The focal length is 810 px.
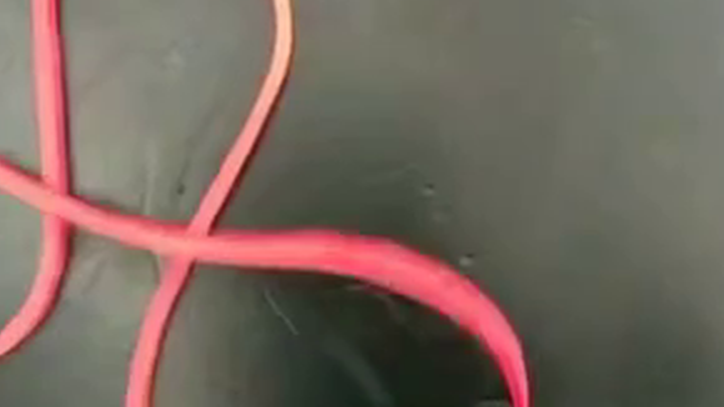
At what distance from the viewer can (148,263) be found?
0.102 metres

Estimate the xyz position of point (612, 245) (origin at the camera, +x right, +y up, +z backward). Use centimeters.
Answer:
(3.3, -0.6, -10.5)

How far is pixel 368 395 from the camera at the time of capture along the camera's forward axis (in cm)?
10.3

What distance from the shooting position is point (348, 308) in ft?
0.339

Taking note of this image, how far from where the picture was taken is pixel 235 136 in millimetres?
103

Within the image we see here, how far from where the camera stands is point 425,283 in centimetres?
10.3

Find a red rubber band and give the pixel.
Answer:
[178,248]

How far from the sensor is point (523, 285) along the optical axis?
0.342 ft

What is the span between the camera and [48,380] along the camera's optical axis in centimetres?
10.2

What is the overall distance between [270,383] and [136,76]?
4.1 centimetres

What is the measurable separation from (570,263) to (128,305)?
5.6 centimetres

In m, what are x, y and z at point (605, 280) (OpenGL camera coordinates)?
(0.032, -0.010, -0.105)

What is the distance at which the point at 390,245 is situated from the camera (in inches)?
4.07

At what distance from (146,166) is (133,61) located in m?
0.013

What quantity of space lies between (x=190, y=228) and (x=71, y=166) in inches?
0.62
